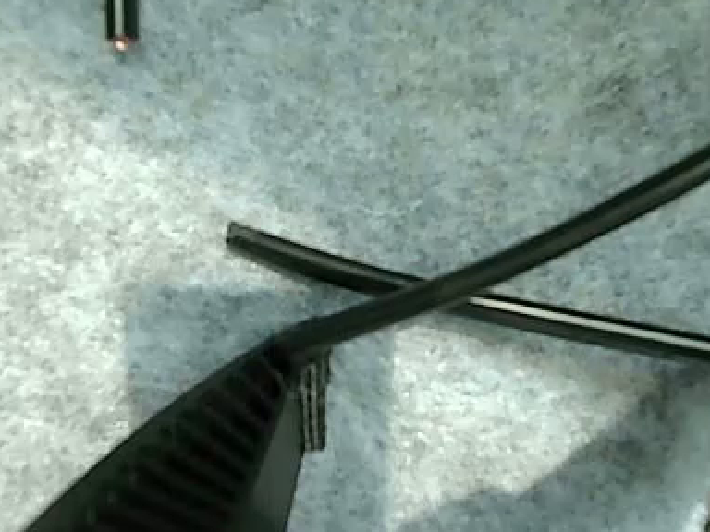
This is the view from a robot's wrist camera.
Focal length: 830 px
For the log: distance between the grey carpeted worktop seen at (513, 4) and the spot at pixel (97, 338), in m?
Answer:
0.076 metres
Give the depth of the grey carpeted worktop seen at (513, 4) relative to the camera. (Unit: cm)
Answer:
11.6 centimetres
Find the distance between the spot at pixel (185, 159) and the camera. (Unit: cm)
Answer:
11.7 centimetres
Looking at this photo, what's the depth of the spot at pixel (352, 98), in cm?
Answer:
11.7 centimetres
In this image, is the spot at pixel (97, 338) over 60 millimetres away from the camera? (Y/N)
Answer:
Y
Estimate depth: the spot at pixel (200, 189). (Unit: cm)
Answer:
11.8 centimetres
